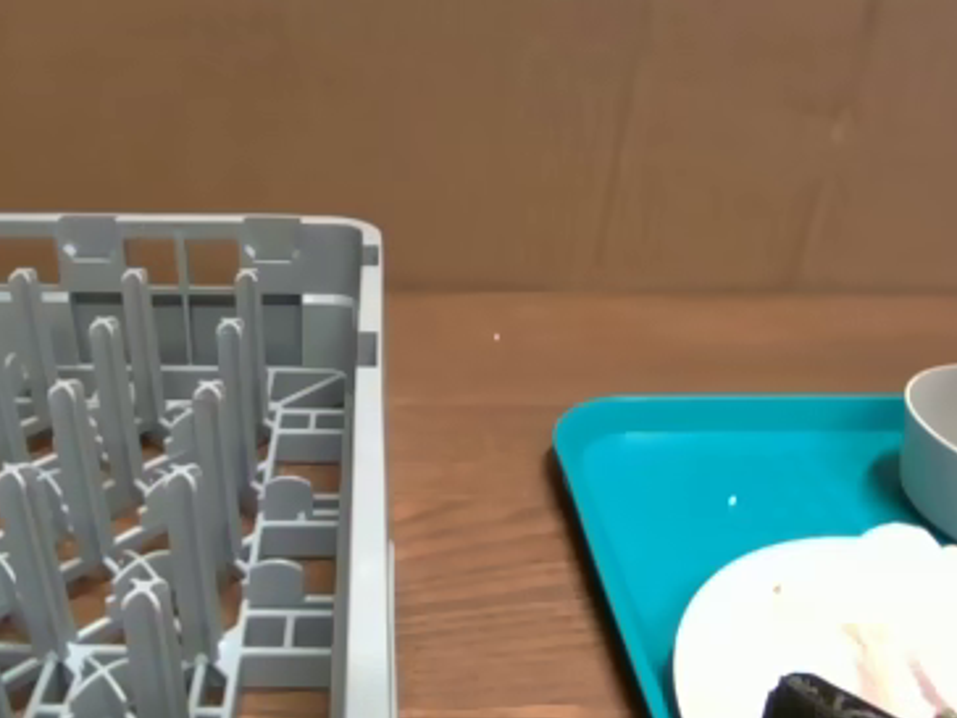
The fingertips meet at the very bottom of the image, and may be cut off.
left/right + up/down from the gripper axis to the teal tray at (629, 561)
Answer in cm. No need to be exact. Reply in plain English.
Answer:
To line the gripper up with the teal tray at (629, 561) in its own frame, it should move 12 centimetres right and 15 centimetres down.
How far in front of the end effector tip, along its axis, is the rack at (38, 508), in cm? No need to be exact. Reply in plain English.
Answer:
Moving straight along its axis, the tool tip reaches the level of the rack at (38, 508) after 16 centimetres.
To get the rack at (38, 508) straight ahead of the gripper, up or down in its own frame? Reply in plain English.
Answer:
In the tool frame, pointing straight at the rack at (38, 508) requires the gripper to move down.
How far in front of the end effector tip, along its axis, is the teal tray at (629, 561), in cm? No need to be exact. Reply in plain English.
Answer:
Moving straight along its axis, the tool tip reaches the level of the teal tray at (629, 561) after 22 centimetres.
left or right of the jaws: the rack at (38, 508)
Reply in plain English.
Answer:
To center on the rack at (38, 508), the arm must translate left.
